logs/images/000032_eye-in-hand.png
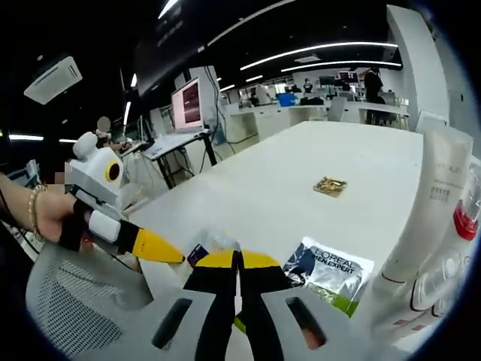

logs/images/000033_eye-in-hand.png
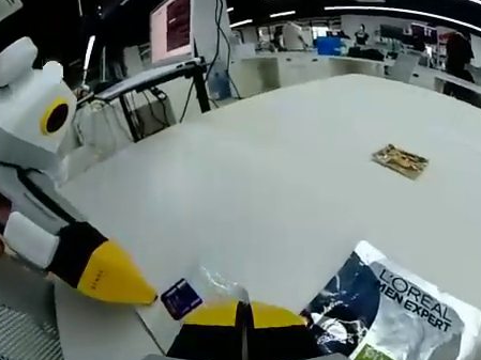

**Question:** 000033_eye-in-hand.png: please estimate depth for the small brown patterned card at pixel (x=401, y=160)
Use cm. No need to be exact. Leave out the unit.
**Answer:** 23

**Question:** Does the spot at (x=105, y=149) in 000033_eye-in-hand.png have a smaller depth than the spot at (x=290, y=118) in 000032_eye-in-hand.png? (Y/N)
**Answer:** Y

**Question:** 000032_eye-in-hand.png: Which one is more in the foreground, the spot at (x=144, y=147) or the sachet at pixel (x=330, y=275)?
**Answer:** sachet at pixel (x=330, y=275)

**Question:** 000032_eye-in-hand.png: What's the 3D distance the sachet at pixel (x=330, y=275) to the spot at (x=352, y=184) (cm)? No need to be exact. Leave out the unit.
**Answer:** 24

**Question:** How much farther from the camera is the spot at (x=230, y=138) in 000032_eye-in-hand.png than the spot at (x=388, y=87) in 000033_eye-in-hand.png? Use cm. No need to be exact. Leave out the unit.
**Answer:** 310

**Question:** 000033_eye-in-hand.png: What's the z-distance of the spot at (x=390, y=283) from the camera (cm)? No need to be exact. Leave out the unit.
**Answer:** 11

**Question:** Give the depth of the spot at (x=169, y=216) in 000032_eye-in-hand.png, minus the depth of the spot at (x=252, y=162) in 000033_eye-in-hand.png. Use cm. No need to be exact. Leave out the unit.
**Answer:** 9

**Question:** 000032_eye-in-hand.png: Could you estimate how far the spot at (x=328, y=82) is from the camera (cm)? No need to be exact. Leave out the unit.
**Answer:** 367

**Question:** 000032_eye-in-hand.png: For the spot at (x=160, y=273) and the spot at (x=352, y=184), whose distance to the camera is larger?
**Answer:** spot at (x=352, y=184)

